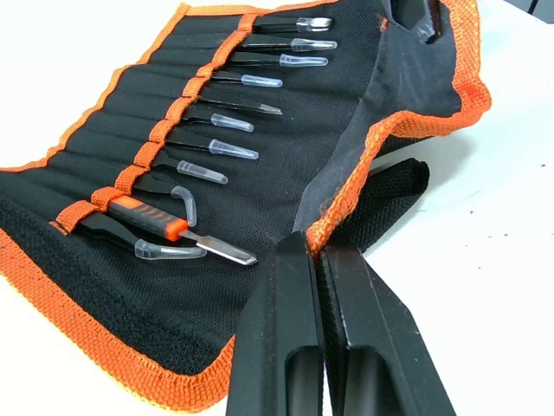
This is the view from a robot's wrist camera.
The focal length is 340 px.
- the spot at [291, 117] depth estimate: 0.159 meters.
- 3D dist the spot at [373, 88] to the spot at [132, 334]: 0.133 meters.
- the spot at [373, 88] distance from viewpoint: 0.147 meters.
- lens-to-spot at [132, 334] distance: 0.105 meters.
